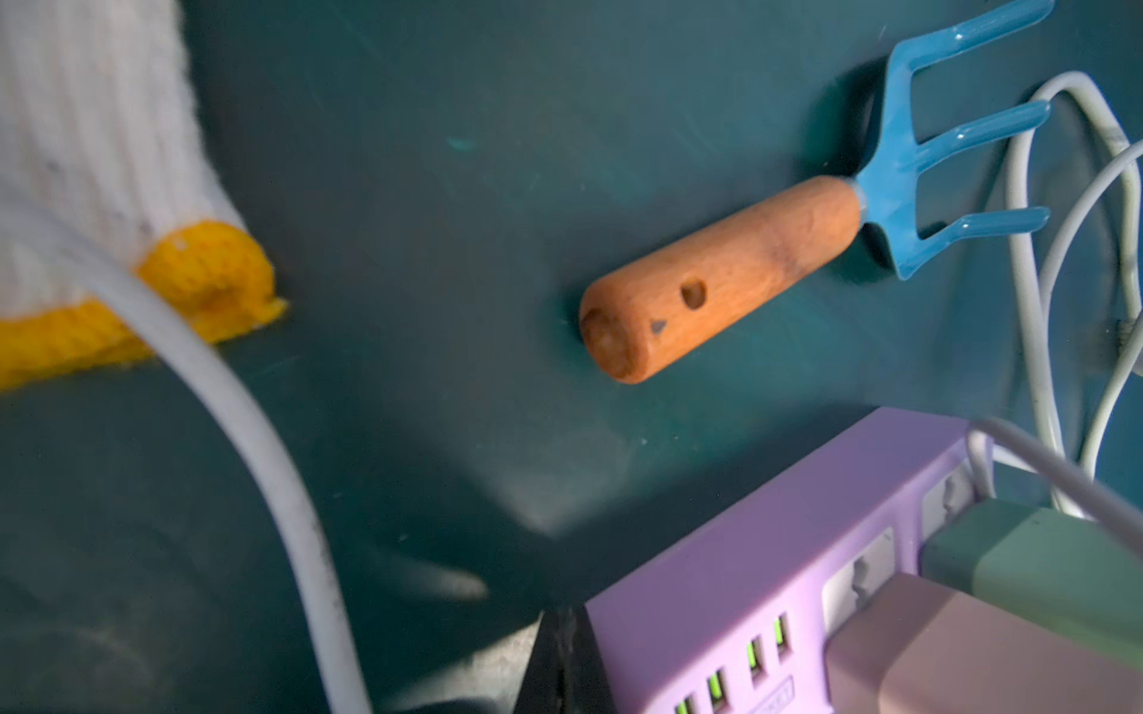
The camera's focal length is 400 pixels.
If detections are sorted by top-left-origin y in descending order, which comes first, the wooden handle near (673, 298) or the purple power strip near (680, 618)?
The purple power strip.
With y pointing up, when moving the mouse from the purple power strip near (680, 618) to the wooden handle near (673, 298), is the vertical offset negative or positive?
Positive.
